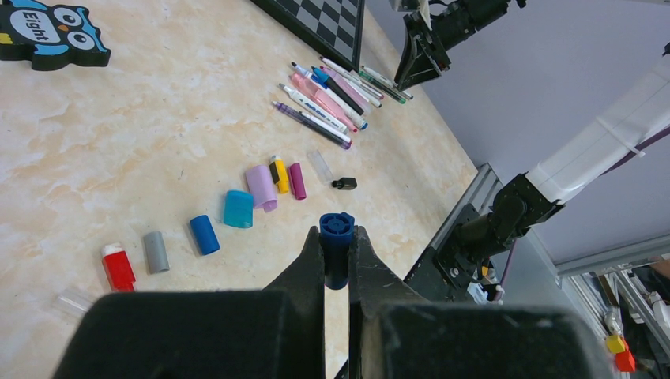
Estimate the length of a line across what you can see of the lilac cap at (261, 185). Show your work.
Physical size ≈ 4.7 cm
Endpoints: (256, 166), (268, 211)
Size in pixels = √((268 − 256)² + (211 − 166)²) = 47 px
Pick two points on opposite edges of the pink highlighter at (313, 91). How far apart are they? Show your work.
Physical size ≈ 10.7 cm
Endpoints: (292, 75), (352, 121)
Size in pixels = √((352 − 292)² + (121 − 75)²) = 76 px
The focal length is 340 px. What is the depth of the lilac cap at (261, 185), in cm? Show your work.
Depth = focal length × physical size / size in pixels = 340 × 4.7 / 47 = 34.0 cm
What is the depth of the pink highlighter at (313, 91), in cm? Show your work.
Depth = focal length × physical size / size in pixels = 340 × 10.7 / 76 = 47.9 cm
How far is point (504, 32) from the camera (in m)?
0.676
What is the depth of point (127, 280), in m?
0.229
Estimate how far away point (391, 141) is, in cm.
56.0
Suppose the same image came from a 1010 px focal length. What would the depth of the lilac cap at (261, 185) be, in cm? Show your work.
Depth = focal length × physical size / size in pixels = 1010 × 4.7 / 47 = 101.0 cm
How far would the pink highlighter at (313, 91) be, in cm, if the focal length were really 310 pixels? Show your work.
Depth = focal length × physical size / size in pixels = 310 × 10.7 / 76 = 43.6 cm
